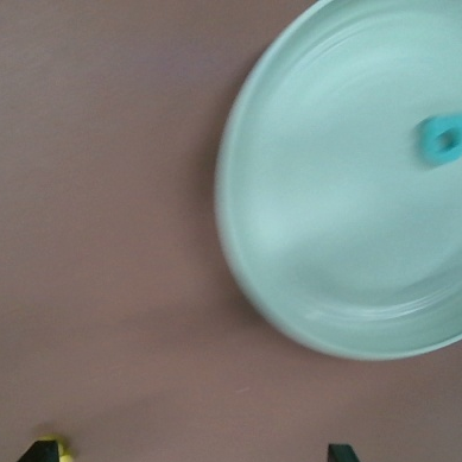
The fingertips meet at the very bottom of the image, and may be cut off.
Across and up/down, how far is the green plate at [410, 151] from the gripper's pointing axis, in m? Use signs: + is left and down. -0.112, -0.123
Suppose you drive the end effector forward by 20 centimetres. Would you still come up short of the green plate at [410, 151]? no
